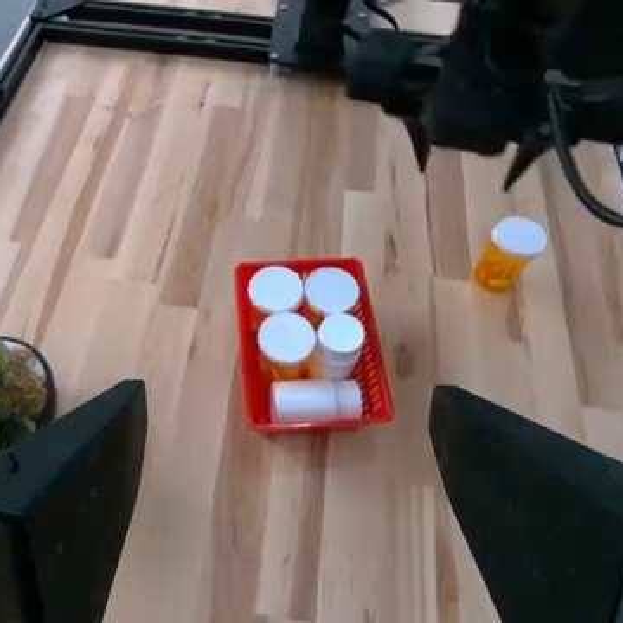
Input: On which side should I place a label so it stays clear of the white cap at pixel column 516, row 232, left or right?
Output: Left.
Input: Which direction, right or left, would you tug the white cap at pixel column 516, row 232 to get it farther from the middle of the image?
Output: Right.
